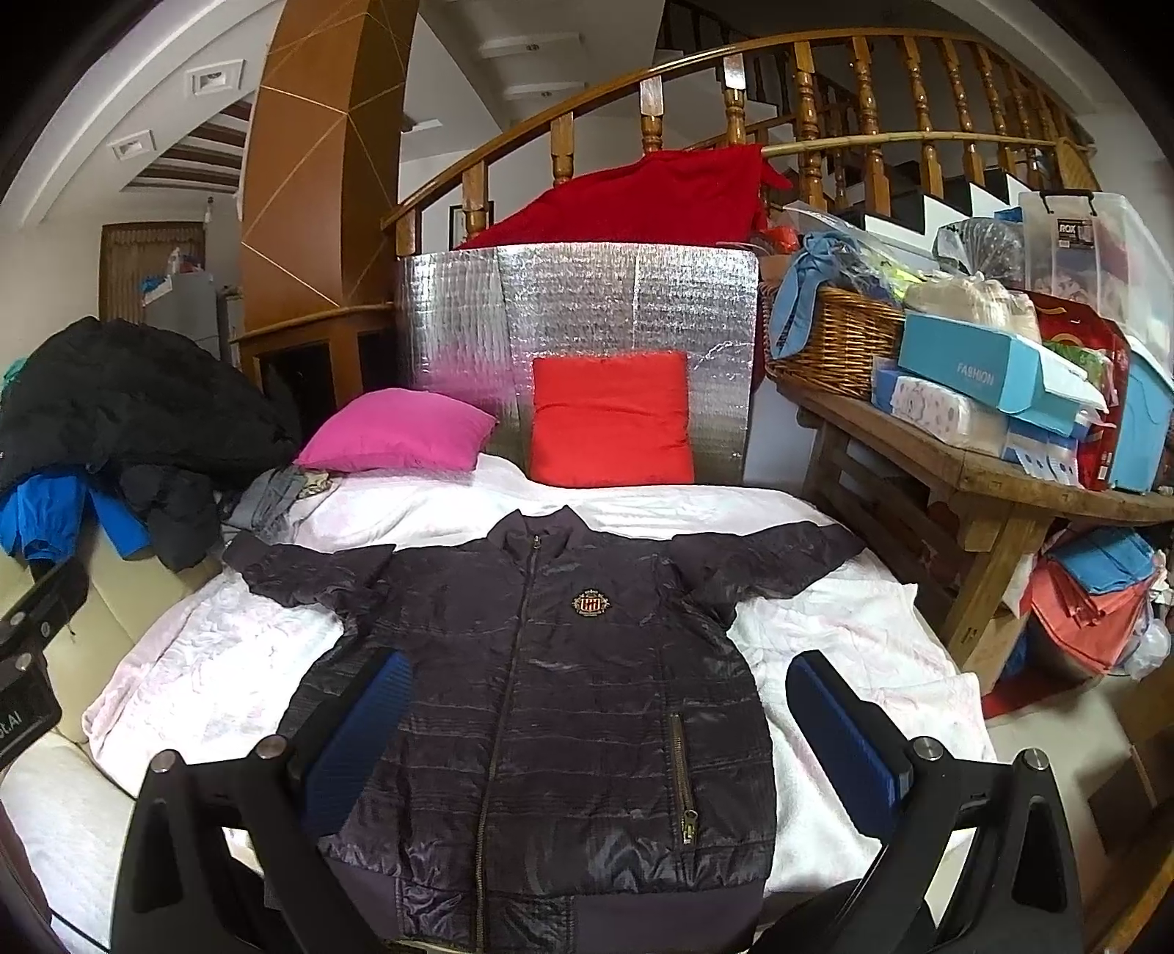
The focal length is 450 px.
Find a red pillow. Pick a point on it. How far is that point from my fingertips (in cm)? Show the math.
Where the fingertips would meet: at (597, 639), depth ≈ 12.9 cm
Red pillow: at (613, 419), depth ≈ 109.1 cm
Ahead = object depth - fingertip depth = 109.1 - 12.9 = 96.2 cm
Right of the fingertips ≈ 4.8 cm
Down from the fingertips ≈ -27.1 cm
Distance = √(ahead² + right² + down²) = √(96.2² + 4.8² + (-27.1)²) = 100.1 cm
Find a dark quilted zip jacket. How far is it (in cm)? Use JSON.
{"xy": [544, 676], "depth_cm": 46.0}
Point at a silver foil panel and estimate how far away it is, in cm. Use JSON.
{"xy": [580, 309], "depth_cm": 111.3}
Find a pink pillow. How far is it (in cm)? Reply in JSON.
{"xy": [397, 434], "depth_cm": 82.6}
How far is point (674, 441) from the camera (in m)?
1.078
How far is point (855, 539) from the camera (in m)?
0.726
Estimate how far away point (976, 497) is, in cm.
47.6
